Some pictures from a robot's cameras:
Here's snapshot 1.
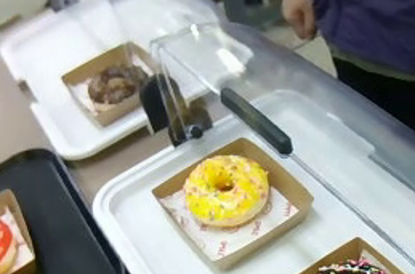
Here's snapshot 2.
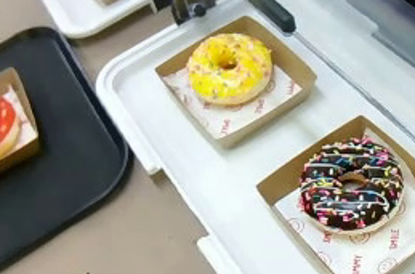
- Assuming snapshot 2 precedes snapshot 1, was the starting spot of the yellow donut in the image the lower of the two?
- No
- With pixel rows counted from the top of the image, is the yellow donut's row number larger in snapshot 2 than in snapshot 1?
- No
